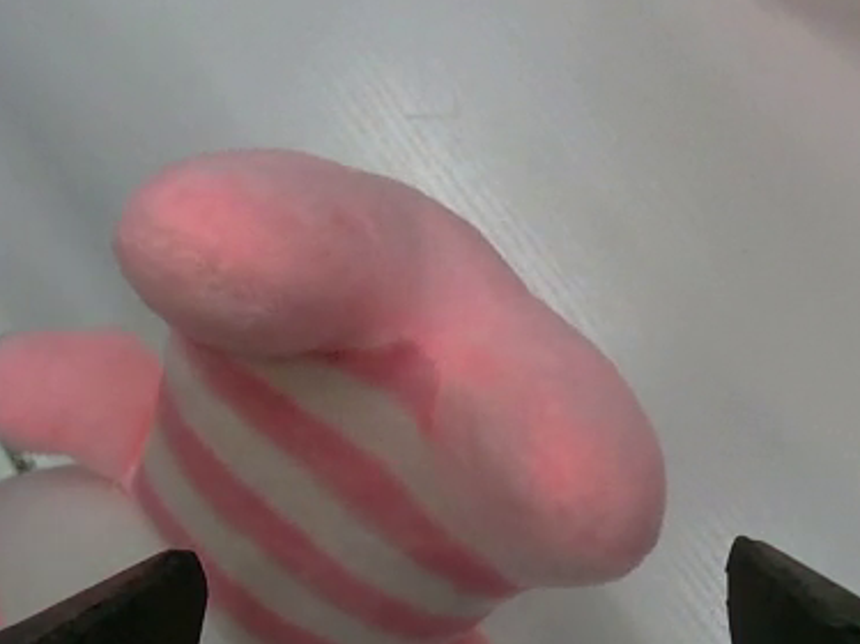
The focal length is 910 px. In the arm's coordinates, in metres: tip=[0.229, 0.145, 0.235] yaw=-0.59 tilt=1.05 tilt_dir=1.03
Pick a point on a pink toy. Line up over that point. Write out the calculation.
Pink toy: pixel (385, 447)
Spot straight below the gripper: (466, 567)
Error right in the picture ≈ -0.013 m
Error up in the picture ≈ 0.020 m
Picture right, in the arm's axes = (cos(yaw), sin(yaw)) = (cos(-0.59), sin(-0.59)) = (0.831, -0.556)
Picture up, in the arm's axes = (-sin(yaw), cos(yaw)) = (0.556, 0.831)
Move = error right × picture right + error up × picture up = -0.013 × (0.831, -0.556) + 0.020 × (0.556, 0.831) = (0.000, 0.024) m
Target = tip + move = (0.229, 0.145) + (0.000, 0.024) = (0.229, 0.169) m
Distance to move = √(0.000² + 0.024²) = 0.024 m
Lined up to begin with (within 0.02 m)? 0.024 ≥ 0.02, so no
